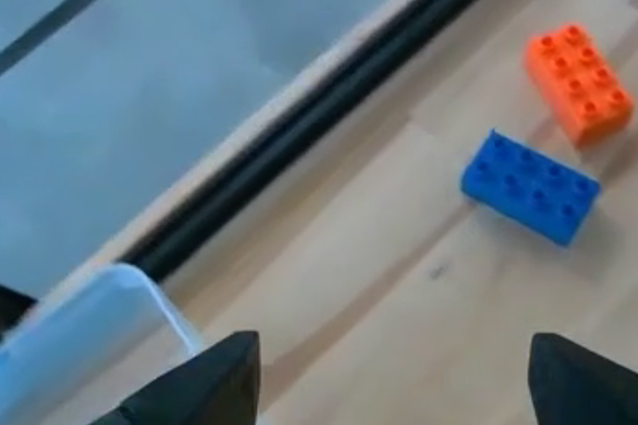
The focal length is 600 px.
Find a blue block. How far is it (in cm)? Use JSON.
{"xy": [541, 192], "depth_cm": 30.0}
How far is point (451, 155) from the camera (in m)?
0.338
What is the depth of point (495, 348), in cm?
29.7
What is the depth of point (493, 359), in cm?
29.6
